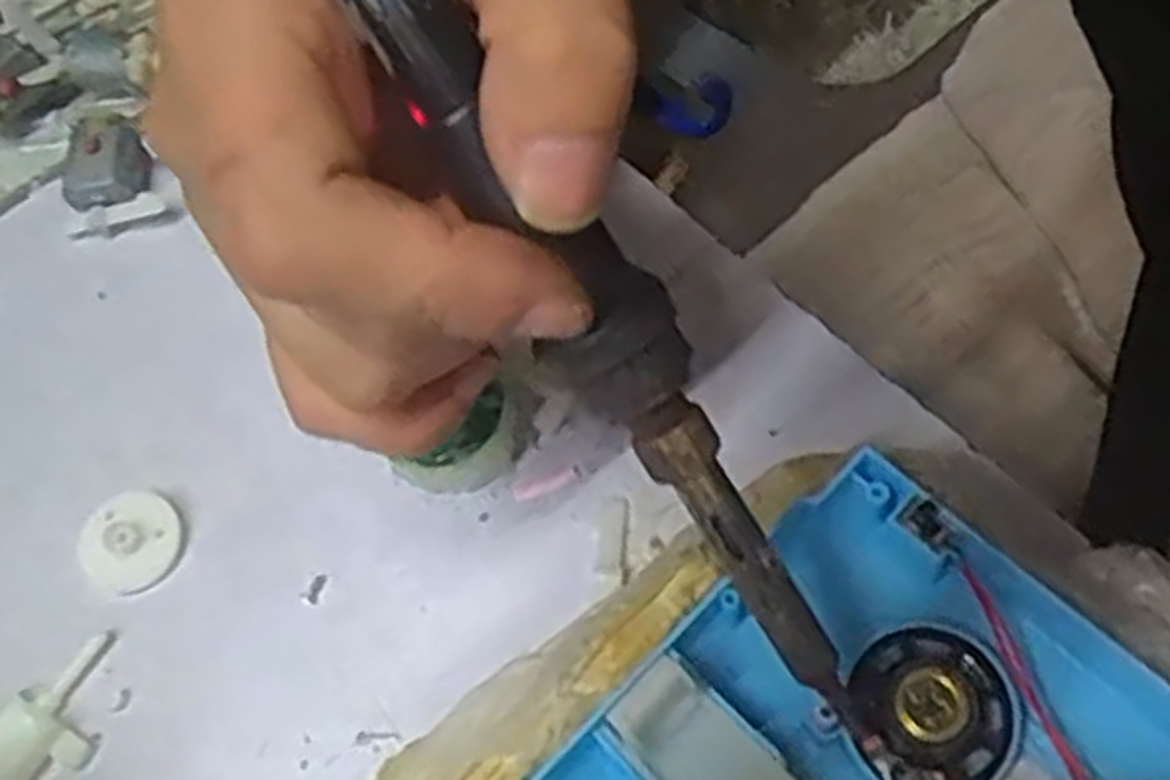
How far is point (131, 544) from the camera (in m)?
0.272
